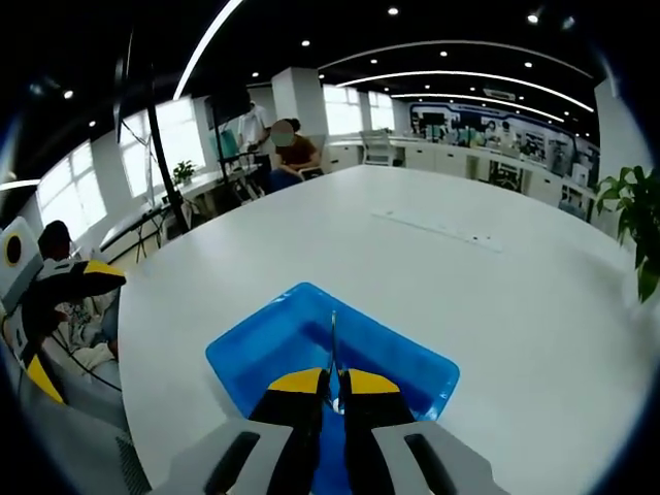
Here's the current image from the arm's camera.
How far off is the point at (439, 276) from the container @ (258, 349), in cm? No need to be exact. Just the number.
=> 25
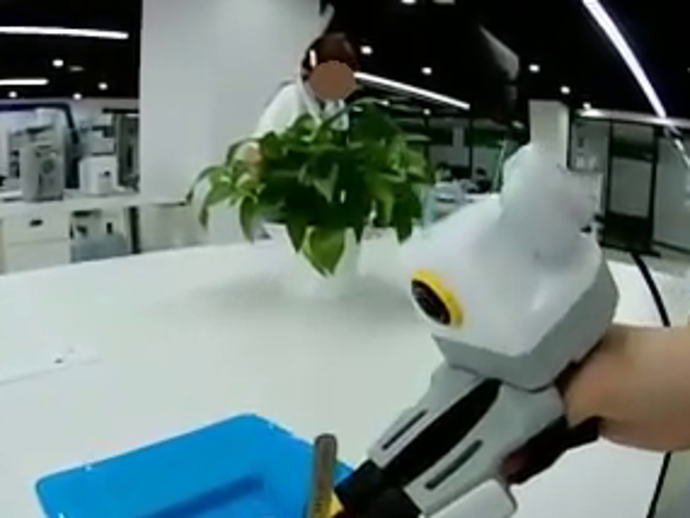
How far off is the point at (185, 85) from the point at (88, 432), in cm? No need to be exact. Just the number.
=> 325
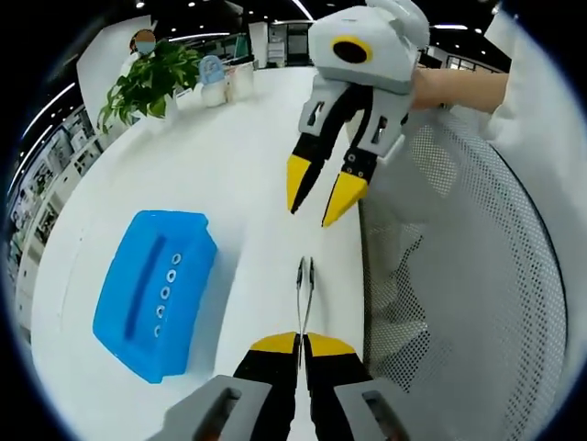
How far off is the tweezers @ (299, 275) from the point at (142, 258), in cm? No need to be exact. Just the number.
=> 20
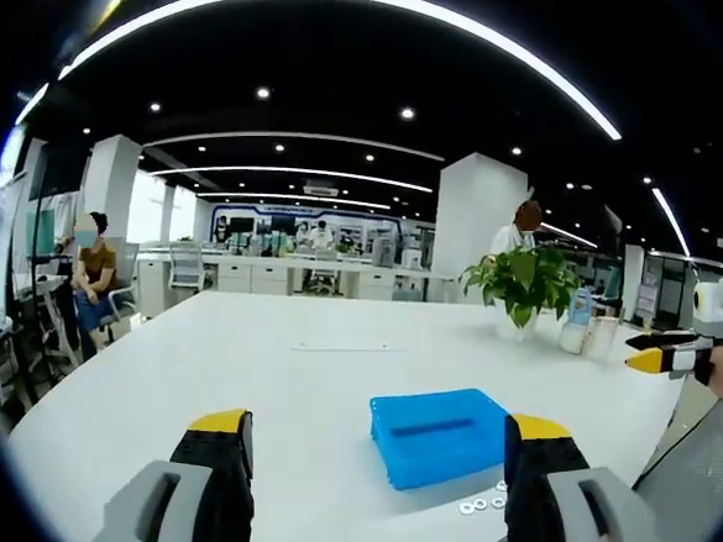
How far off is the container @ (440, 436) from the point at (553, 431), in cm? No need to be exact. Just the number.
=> 27
